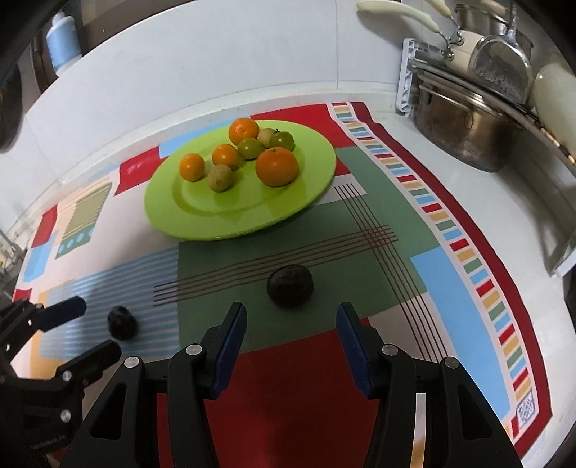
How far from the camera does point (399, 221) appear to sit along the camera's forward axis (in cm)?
18.3

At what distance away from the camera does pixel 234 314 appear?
102 millimetres

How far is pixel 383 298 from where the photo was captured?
144 mm

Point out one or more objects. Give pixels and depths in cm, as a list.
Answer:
- green plate (202, 220): 18.3 cm
- mat (378, 274): 15.6 cm

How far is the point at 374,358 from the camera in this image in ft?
0.234

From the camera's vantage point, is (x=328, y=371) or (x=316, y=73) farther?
(x=316, y=73)

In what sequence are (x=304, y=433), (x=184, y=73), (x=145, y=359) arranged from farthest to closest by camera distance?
(x=184, y=73) > (x=145, y=359) > (x=304, y=433)

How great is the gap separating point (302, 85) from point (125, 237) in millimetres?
342

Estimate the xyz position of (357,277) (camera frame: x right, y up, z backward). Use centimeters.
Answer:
(4.8, -2.2, -15.6)

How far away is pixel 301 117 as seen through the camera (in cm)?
29.9

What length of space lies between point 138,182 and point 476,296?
0.424m

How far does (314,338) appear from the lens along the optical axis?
0.133 metres

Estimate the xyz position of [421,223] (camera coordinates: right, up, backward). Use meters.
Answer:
(0.121, 0.023, -0.181)

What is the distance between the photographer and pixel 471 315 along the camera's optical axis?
0.126 m

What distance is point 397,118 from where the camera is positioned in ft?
1.069

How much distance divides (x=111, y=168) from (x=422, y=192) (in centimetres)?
47.6

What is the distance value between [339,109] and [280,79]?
10.9 centimetres

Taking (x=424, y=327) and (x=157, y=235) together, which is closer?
(x=424, y=327)
